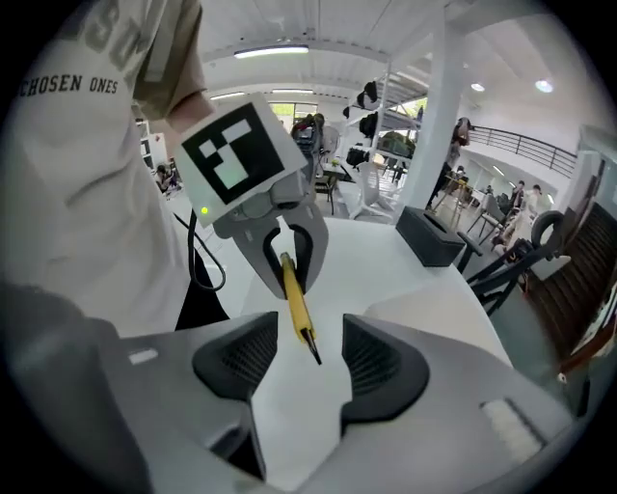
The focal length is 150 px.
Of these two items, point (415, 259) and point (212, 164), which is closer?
point (212, 164)

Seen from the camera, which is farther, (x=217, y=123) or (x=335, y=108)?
(x=335, y=108)

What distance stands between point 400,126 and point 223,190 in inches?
91.95

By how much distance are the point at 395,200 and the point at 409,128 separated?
988 millimetres

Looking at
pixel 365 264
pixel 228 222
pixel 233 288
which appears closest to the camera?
pixel 228 222

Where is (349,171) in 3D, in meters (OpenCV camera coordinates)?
(0.519, -1.002, 1.881)

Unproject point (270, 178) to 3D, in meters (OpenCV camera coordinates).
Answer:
(-0.034, -0.053, 0.111)

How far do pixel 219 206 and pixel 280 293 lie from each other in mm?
115

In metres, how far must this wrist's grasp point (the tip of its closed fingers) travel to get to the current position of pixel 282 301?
0.159

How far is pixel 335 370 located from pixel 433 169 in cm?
172.2

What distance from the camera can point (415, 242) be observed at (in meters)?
0.389

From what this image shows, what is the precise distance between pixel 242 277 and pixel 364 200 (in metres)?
1.223

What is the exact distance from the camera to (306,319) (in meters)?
0.117

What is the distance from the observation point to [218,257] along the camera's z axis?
4.108ft

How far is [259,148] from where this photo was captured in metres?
0.102

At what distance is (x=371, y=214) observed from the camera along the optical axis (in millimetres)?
1236

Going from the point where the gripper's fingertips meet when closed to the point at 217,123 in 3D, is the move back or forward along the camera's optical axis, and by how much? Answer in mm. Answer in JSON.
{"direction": "back", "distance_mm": 19}

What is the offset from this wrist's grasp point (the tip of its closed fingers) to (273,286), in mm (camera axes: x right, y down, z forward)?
(-38, -3, 54)

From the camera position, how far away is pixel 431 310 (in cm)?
19.1

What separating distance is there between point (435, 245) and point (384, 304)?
0.262 m

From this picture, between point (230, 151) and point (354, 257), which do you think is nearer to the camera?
point (230, 151)

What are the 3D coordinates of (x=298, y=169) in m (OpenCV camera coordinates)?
(-0.012, -0.062, 0.114)

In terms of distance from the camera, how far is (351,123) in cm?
212.3

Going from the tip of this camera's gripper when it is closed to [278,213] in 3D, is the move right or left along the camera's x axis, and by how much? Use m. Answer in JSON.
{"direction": "left", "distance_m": 0.027}

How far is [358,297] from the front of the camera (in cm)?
27.1

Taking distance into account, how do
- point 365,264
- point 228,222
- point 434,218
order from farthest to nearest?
1. point 434,218
2. point 365,264
3. point 228,222

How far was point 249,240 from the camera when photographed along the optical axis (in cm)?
14.0
